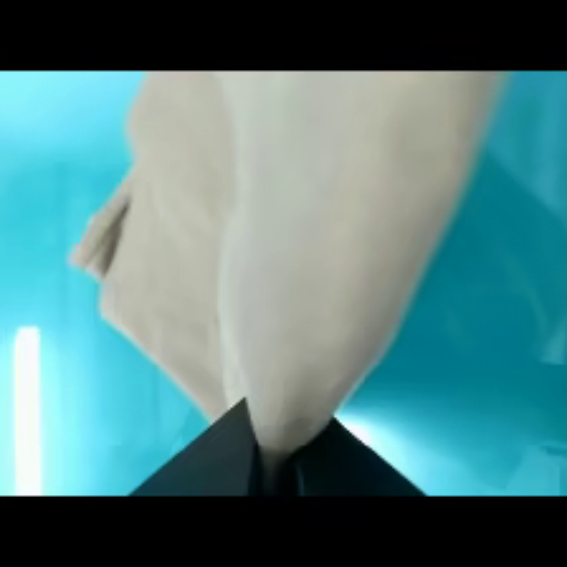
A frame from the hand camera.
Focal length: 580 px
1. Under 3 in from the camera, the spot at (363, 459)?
nope
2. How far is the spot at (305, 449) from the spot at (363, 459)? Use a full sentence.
The spot at (363, 459) lies at a distance from the spot at (305, 449) of about 0.5 in.
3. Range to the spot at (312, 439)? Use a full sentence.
The range from the camera to the spot at (312, 439) is 5.1 in.
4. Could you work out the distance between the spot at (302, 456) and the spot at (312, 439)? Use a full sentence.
As the crow flies, the spot at (302, 456) to the spot at (312, 439) is 0.2 in.
